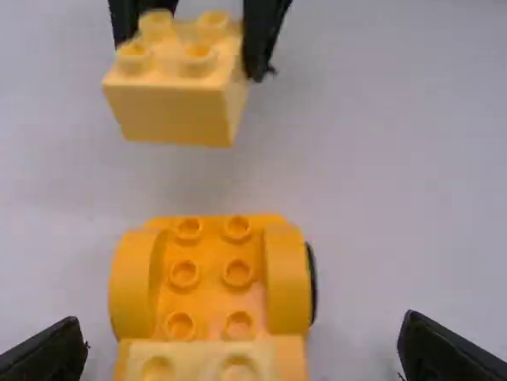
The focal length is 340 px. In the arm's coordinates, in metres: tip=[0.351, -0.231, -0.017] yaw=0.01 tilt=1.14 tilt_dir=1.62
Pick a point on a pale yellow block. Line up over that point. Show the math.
Pale yellow block: at (200, 379)
Spot straight below the gripper: (240, 332)
Gap right in the image ≈ -0.006 m
Gap up in the image ≈ -0.017 m
Image right, in the arm's axes = (cos(yaw), sin(yaw)) = (cos(0.01), sin(0.01)) = (1.000, 0.010)
Image up, in the arm's axes = (-sin(yaw), cos(yaw)) = (-0.010, 1.000)
Move = gap right × image right + gap up × image up = -0.006 × (1.000, 0.010) + (-0.017) × (-0.010, 1.000) = (-0.006, -0.017) m
Goal = tip + move = (0.351, -0.231) + (-0.006, -0.017) = (0.345, -0.248) m
Distance to move = √((-0.006)² + (-0.017)²) = 0.018 m
Lined up already (within 0.02 m)? 0.018 < 0.02, so yes
